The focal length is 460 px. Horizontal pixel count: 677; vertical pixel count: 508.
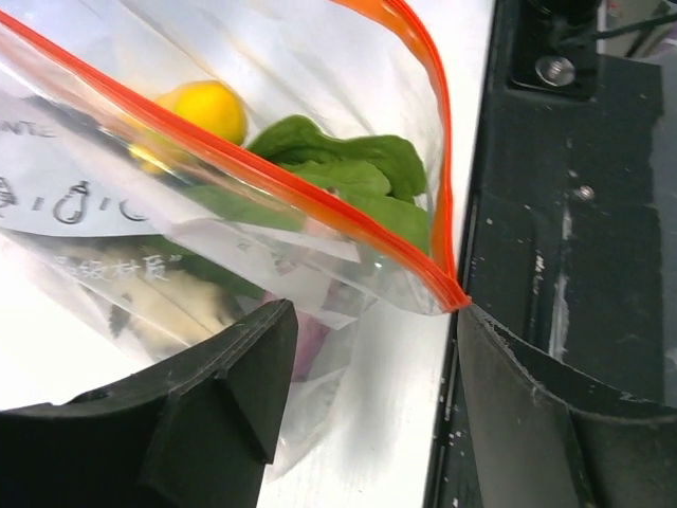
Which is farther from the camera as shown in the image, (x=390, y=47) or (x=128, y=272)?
(x=390, y=47)

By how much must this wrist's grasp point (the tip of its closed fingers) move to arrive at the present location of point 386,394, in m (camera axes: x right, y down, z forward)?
(0.018, 0.068, 0.133)

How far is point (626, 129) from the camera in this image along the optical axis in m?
0.332

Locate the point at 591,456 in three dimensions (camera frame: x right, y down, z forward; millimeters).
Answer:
(27, 22, 46)

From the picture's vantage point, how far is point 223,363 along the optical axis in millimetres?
96

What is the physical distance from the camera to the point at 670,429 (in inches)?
1.37

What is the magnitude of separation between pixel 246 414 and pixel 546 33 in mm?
389

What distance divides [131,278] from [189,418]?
151mm

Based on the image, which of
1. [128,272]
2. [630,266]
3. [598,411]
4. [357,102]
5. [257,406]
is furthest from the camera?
[357,102]

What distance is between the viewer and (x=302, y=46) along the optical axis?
0.370 metres

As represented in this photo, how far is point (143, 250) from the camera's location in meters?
0.211

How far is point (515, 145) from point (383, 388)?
20.2 centimetres

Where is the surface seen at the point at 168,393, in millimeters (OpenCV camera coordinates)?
(-28, 23, 79)

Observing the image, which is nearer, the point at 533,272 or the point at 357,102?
the point at 533,272

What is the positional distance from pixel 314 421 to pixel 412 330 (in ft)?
0.268

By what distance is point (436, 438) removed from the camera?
27.1cm

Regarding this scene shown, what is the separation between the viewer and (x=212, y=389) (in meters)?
0.086

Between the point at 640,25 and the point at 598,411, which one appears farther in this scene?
the point at 640,25

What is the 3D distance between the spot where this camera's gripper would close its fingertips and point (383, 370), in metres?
0.149

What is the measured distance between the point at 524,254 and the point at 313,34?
9.49 inches

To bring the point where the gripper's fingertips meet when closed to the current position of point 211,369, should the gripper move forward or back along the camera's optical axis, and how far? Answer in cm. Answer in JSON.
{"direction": "back", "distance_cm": 5.6}

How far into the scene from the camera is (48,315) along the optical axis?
31.0 centimetres

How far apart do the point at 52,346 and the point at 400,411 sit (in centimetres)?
22.0

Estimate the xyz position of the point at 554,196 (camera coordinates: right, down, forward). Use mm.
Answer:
(156, -42, 317)

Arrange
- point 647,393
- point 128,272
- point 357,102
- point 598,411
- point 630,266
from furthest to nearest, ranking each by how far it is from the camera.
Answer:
point 357,102 → point 630,266 → point 647,393 → point 128,272 → point 598,411

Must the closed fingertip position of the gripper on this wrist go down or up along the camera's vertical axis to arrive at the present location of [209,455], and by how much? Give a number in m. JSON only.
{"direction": "down", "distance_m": 0.017}

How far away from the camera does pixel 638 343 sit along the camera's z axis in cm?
27.8
